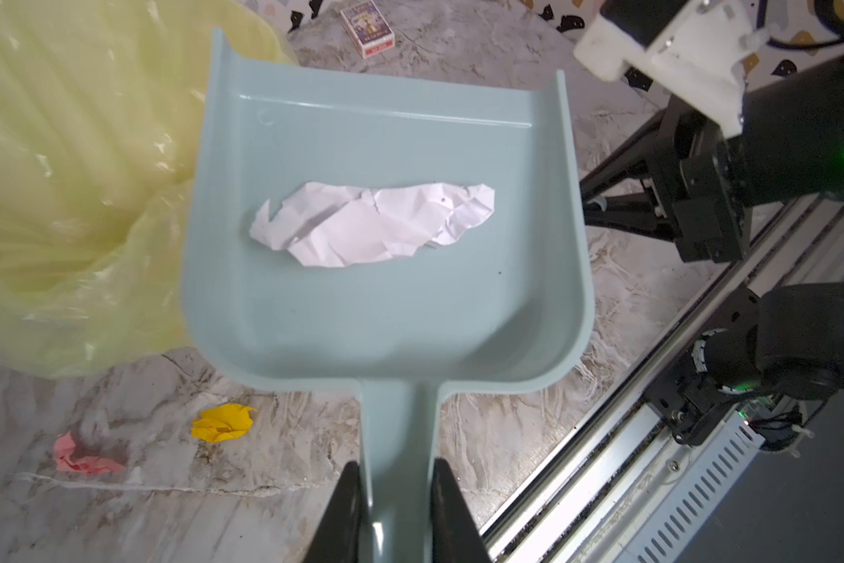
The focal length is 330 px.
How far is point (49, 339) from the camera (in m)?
0.152
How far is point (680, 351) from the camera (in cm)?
40.4
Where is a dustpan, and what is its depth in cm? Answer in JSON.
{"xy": [472, 317], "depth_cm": 12.1}
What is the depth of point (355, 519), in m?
0.070
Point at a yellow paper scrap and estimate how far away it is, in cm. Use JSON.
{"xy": [225, 422], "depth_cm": 38.4}
